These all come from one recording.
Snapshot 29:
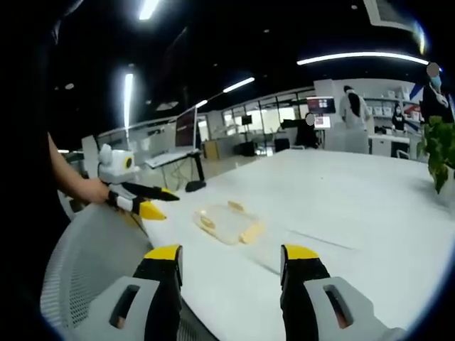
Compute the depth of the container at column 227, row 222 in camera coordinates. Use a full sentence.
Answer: Relative to the camera, the container at column 227, row 222 sits at a depth of 37 cm.
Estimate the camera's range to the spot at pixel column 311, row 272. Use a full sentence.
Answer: The spot at pixel column 311, row 272 lies at roughly 6 cm from the camera.
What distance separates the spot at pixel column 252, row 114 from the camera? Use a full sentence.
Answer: The spot at pixel column 252, row 114 has a depth from the camera of 520 cm.
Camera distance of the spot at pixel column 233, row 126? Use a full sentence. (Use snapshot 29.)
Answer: Along the camera's viewing axis, the spot at pixel column 233, row 126 is 518 cm out.
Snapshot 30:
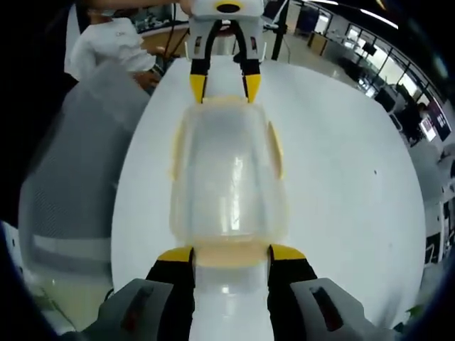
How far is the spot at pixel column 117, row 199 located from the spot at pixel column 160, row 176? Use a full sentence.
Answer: The Euclidean distance from the spot at pixel column 117, row 199 to the spot at pixel column 160, row 176 measures 9 cm.
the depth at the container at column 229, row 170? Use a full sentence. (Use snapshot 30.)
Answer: The z-distance from the camera to the container at column 229, row 170 is 20 cm.
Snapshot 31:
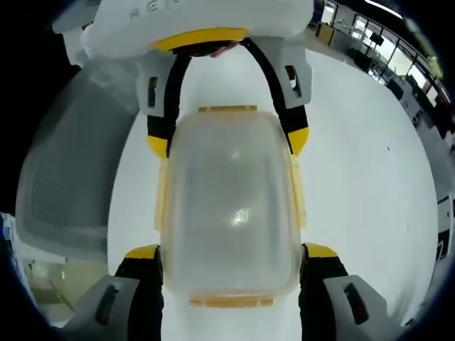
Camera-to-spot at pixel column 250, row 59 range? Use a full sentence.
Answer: From where the picture was taken, the spot at pixel column 250, row 59 is about 32 cm away.
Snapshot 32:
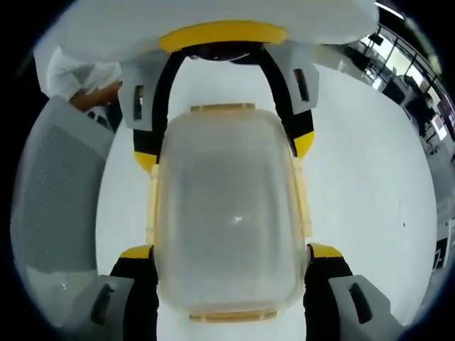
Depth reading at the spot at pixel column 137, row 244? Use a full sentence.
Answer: The spot at pixel column 137, row 244 is at a depth of 15 cm.
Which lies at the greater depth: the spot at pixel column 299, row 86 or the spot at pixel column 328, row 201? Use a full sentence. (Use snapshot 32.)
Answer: Between the spot at pixel column 299, row 86 and the spot at pixel column 328, row 201, the greater distance from the camera belongs to the spot at pixel column 328, row 201.
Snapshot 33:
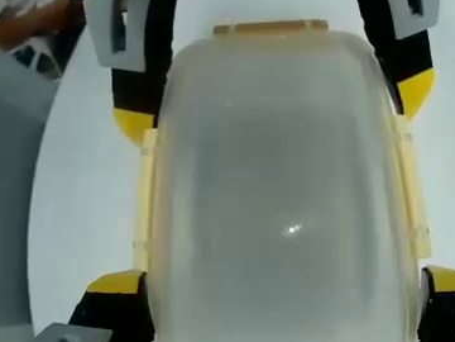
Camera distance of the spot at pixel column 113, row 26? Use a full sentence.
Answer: From the viewpoint of this photo, the spot at pixel column 113, row 26 is 8 cm away.
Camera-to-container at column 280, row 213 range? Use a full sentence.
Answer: In this image, the depth of the container at column 280, row 213 is roughly 14 cm.
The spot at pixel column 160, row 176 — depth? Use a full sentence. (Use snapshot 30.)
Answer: The camera is separated from the spot at pixel column 160, row 176 by 23 cm.
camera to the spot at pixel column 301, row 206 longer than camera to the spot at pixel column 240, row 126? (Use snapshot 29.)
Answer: no
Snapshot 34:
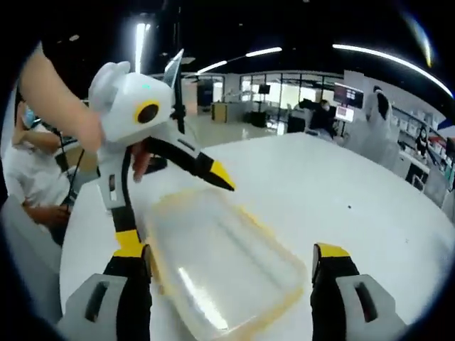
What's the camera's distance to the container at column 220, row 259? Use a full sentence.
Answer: Along the camera's viewing axis, the container at column 220, row 259 is 19 cm out.
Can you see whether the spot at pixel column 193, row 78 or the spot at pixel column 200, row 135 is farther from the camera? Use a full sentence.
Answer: Given the spot at pixel column 193, row 78 and the spot at pixel column 200, row 135, the farther one from the lens is the spot at pixel column 193, row 78.
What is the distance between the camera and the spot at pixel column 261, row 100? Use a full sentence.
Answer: In camera coordinates, the spot at pixel column 261, row 100 has a depth of 460 cm.
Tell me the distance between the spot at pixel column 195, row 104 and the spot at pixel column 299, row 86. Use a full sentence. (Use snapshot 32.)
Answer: Going straight from the spot at pixel column 195, row 104 to the spot at pixel column 299, row 86 covers 20 cm.
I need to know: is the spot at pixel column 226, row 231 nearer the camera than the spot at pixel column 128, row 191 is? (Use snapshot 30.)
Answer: yes
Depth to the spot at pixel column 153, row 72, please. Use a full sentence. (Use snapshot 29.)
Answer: The range from the camera to the spot at pixel column 153, row 72 is 248 cm.
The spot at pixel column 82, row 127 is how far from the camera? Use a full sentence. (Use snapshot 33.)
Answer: Relative to the camera, the spot at pixel column 82, row 127 sits at a depth of 23 cm.
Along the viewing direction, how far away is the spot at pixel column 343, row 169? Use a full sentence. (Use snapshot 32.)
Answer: The spot at pixel column 343, row 169 sits 19 cm from the camera.
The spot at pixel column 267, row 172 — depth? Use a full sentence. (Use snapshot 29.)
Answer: The distance from the camera to the spot at pixel column 267, row 172 is 73 cm.
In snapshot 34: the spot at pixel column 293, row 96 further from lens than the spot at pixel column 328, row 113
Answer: yes
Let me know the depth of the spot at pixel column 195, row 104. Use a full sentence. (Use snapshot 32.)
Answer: Looking through the camera, the spot at pixel column 195, row 104 is about 23 cm away.
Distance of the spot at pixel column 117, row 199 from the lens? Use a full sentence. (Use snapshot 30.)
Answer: Relative to the camera, the spot at pixel column 117, row 199 sits at a depth of 21 cm.
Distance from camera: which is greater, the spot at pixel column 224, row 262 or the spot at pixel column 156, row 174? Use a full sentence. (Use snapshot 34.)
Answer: Out of the spot at pixel column 224, row 262 and the spot at pixel column 156, row 174, the one further from the camera is the spot at pixel column 156, row 174.
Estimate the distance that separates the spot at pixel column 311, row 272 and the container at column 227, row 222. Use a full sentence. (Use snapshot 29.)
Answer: The actual distance between the spot at pixel column 311, row 272 and the container at column 227, row 222 is close to 32 cm.
